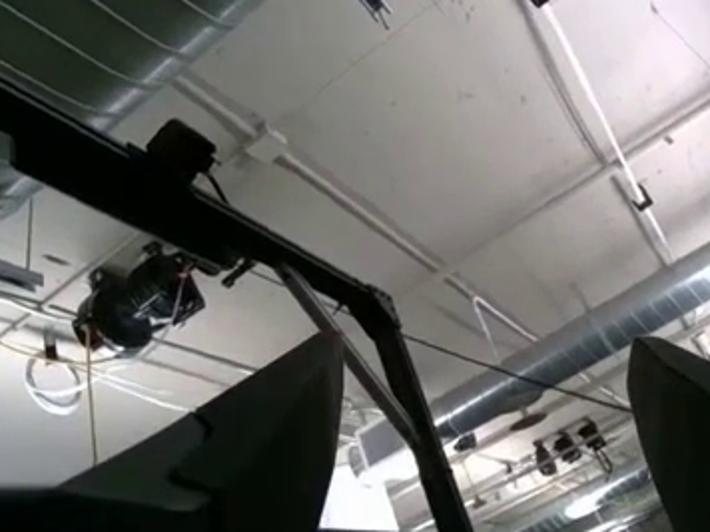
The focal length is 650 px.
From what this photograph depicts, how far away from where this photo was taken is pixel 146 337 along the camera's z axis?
9.261 feet

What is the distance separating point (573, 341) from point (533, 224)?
0.890 m

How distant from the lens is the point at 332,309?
3.398ft

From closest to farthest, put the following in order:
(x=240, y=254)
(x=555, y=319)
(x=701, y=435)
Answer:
(x=701, y=435)
(x=240, y=254)
(x=555, y=319)

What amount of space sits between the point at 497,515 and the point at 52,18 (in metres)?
5.790

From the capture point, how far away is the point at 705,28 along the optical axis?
8.325ft

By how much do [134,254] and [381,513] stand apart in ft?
8.386

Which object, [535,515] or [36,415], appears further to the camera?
[535,515]

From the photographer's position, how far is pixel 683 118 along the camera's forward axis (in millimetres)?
2922

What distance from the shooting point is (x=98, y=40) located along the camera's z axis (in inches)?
57.59

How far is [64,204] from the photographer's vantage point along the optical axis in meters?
2.502

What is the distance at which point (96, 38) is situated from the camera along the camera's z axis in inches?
57.37

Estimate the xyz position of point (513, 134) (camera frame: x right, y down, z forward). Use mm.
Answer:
(699, -576, 2764)

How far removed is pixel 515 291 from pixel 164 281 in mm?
2016

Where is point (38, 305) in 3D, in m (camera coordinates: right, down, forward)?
(-1.309, 0.165, 2.871)

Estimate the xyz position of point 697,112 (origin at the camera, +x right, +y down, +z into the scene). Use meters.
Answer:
(1.649, -0.739, 2.929)

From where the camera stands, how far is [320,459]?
3.62 inches

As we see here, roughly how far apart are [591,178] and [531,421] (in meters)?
2.720

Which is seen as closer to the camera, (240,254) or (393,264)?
(240,254)

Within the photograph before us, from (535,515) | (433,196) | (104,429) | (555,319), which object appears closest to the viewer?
(433,196)

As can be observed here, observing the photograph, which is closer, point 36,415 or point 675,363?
point 675,363

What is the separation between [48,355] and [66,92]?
5.980 feet

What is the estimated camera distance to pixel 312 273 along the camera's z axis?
2.914ft
